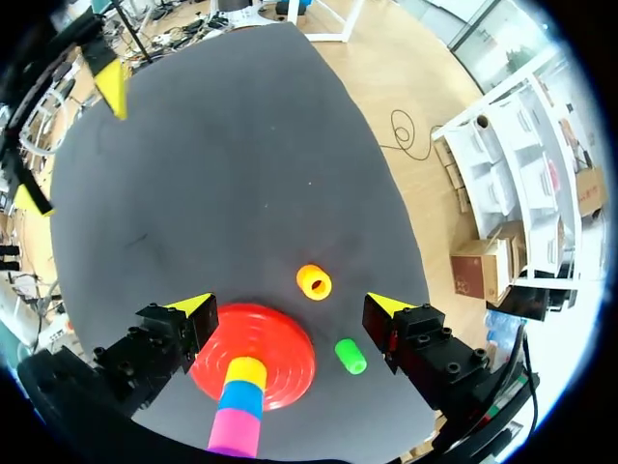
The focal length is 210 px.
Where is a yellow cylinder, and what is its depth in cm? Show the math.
Position in the image: (314, 282)
Edges: (303, 293), (324, 271)
Span in pixels = sqrt((324 - 303)^2 + (293 - 271)^2) = 30 px
True span: about 3.0 cm
Distance from the camera = focal length * true span / span in pixels = 210 * 3.0 / 30 = 21.0 cm
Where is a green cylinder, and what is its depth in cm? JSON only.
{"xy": [351, 357], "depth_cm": 20.1}
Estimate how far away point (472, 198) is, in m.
0.995
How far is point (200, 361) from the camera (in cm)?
19.6
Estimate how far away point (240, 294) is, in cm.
23.1
